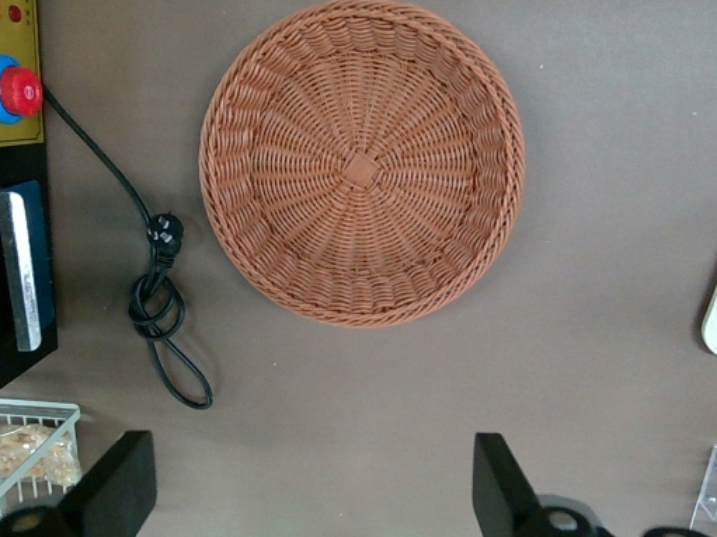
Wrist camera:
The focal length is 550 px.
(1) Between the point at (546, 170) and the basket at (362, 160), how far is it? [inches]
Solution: 7.1 inches
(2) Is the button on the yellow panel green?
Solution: No, the button on the yellow panel is red.
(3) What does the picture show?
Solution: A round woven basket sits on a plain grey surface beside a coiled black power cable, with a yellow and black device with a red button and a white wire basket holding a bag at the left, and the dark jaws of your gripper at the bottom.
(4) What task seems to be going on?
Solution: It isn't clear from this photo, as your gripper is open and doesn't appear to be holding anything.
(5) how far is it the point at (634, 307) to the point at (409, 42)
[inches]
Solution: 13.8 inches
